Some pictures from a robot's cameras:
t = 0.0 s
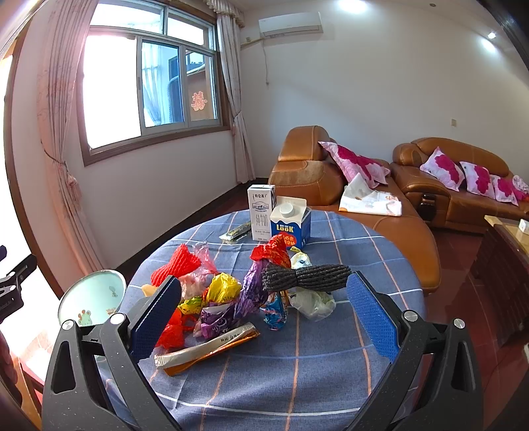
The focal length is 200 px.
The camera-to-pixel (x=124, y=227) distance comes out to one thousand two hundred sixty-seven millimetres.
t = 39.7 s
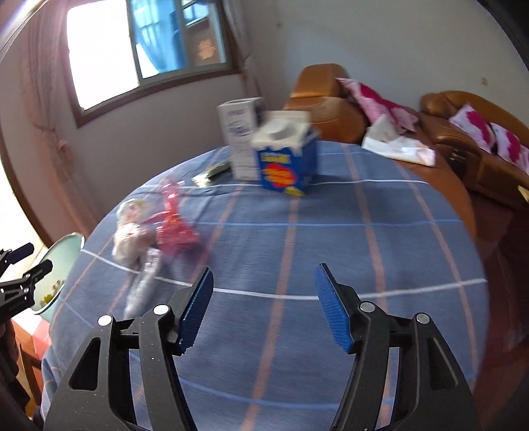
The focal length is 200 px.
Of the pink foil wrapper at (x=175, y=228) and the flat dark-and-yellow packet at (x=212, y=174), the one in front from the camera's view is the pink foil wrapper.
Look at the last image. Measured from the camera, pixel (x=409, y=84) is one thousand four hundred thirty-three millimetres away.
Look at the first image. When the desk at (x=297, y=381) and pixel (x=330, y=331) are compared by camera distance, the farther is pixel (x=330, y=331).
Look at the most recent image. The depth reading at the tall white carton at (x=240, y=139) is two hundred ninety-two millimetres.
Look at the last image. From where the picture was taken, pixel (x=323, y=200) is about two hundred sixty-one millimetres away.
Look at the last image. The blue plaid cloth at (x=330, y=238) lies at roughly two hundred eight millimetres from the camera.
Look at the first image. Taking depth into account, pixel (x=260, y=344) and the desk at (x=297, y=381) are eighty millimetres apart.
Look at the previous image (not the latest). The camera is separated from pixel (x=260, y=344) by two hundred forty-seven millimetres.
